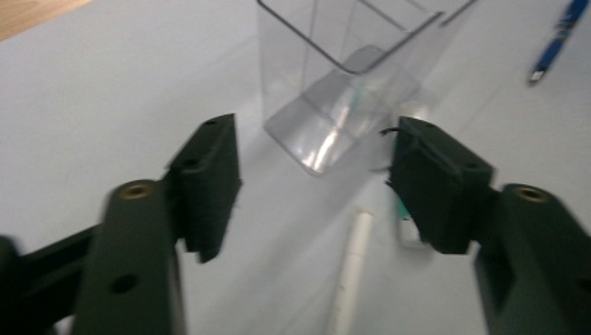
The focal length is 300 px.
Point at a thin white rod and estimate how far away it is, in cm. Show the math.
Location: (351, 268)
Endpoints: (338, 271), (362, 275)
Size in pixels = sqrt((362 - 338)^2 + (275 - 271)^2) = 24 px
Actual size: about 1.3 cm
Distance from the camera = focal length * actual size / size in pixels = 300 * 1.3 / 24 = 16.2 cm
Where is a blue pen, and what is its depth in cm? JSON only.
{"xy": [556, 42], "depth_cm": 26.4}
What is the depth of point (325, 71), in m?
0.128
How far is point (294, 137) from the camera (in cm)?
20.7
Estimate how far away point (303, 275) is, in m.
0.177
